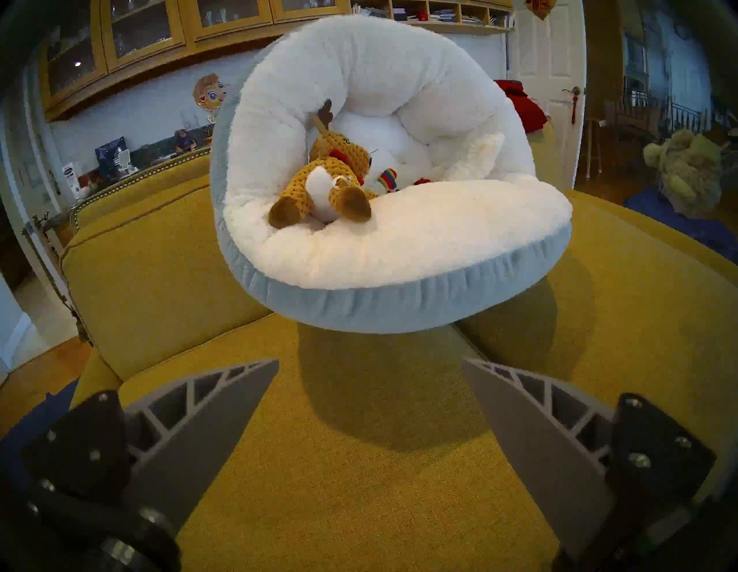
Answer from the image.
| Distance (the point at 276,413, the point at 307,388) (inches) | 1.8 |
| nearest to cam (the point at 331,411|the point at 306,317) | point at 306,317 |
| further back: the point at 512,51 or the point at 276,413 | point at 512,51 |
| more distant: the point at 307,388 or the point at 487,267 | point at 307,388 |
